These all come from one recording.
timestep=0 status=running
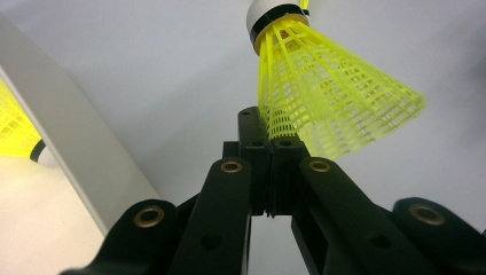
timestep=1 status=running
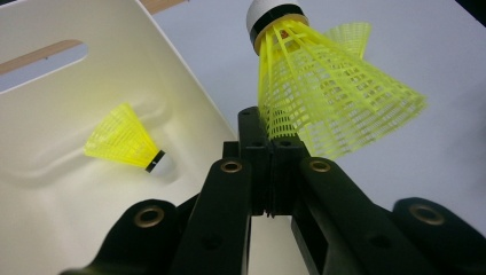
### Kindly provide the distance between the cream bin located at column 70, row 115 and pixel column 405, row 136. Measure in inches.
15.9

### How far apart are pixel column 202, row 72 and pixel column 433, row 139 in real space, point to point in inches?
12.9

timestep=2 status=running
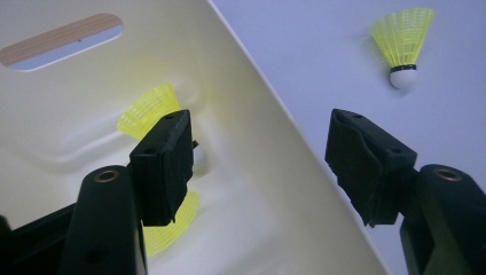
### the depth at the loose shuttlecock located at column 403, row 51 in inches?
11.1

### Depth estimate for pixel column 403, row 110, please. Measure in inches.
11.6

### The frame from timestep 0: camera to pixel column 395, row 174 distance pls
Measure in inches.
9.6

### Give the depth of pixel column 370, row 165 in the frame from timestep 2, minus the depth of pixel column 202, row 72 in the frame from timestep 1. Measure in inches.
-9.8

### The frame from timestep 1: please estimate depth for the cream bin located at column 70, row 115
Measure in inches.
9.9

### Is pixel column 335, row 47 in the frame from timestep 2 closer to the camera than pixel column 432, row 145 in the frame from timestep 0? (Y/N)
N

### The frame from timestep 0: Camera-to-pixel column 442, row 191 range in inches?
9.5

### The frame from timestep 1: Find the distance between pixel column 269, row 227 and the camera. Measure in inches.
10.7

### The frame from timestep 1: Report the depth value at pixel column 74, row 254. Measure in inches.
9.4

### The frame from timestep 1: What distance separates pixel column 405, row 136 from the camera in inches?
13.1

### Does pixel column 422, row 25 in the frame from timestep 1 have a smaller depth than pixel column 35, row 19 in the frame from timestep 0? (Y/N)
N

